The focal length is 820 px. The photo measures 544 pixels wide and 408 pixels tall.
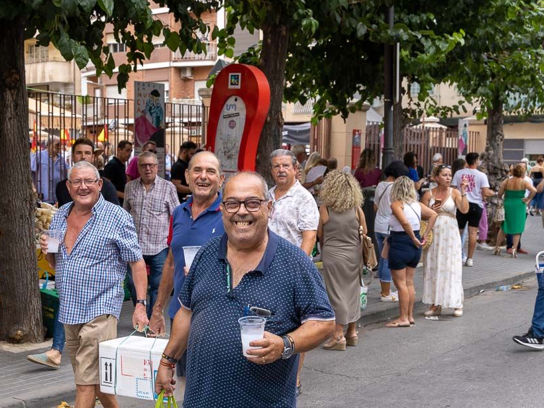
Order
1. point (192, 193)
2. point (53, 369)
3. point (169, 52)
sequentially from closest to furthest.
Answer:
point (192, 193)
point (53, 369)
point (169, 52)

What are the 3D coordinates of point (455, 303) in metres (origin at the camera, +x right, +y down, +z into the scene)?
(2.24, 1.22, 10.09)

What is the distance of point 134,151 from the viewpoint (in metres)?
12.5

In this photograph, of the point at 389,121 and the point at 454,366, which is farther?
the point at 389,121

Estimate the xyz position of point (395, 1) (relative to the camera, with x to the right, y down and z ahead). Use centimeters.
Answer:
(183, -300, 1234)

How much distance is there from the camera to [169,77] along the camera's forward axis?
50338 millimetres

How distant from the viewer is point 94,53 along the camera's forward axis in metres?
8.46

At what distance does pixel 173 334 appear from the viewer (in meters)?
3.61

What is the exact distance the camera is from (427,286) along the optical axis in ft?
33.7

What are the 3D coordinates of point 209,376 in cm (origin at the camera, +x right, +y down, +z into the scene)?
(-25, 68, 325)

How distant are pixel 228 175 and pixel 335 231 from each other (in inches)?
70.9

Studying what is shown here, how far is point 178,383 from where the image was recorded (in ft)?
15.7

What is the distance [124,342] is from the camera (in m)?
4.44

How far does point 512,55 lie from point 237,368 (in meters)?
12.0

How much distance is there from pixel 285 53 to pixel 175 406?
7.67m

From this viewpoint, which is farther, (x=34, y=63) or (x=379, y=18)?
(x=34, y=63)

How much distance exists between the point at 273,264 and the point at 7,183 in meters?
5.24

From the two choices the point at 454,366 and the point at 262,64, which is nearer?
the point at 454,366

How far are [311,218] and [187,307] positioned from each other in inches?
113

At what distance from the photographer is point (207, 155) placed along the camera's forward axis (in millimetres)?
5120

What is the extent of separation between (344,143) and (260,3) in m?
10.5

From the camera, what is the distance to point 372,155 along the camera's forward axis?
45.1ft

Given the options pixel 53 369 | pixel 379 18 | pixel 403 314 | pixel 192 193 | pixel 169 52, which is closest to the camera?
pixel 192 193
